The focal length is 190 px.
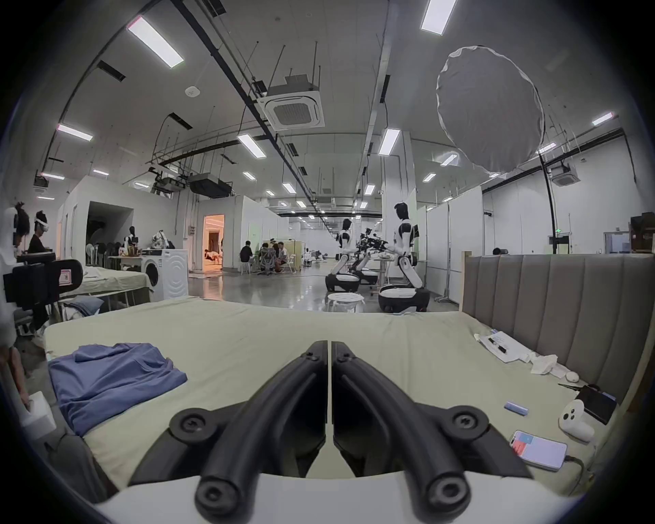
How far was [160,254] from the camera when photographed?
206.6 cm

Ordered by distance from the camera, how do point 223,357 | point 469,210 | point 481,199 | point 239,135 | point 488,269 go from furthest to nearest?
point 239,135
point 469,210
point 481,199
point 488,269
point 223,357

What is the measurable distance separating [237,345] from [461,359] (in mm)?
769

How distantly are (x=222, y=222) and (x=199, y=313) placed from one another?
7.460m

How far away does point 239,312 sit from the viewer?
98.9cm

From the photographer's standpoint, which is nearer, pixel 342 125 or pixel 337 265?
pixel 337 265

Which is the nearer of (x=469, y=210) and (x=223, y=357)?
(x=223, y=357)

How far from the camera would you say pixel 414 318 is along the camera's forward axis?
0.959 m

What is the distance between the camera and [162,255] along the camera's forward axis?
2.053m

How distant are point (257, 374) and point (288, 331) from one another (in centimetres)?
34.4

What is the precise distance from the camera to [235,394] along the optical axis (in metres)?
0.350

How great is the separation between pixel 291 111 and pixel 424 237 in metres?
3.845

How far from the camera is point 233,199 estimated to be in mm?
6928

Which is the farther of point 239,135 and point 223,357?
point 239,135

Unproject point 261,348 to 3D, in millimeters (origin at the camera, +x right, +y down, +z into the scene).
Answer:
(-227, 299, 606)

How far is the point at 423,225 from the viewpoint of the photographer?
4.173 metres

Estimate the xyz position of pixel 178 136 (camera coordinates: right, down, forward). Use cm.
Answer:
(-524.8, -445.1, 453.5)

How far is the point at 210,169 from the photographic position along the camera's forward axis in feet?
20.008

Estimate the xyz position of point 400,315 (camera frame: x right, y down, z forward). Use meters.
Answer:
(0.423, 0.303, 1.043)

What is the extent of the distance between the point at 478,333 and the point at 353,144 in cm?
724.4

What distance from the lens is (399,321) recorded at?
3.020 feet

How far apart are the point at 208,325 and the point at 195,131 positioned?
7.117 meters

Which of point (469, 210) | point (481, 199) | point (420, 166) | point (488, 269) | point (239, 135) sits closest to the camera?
point (488, 269)
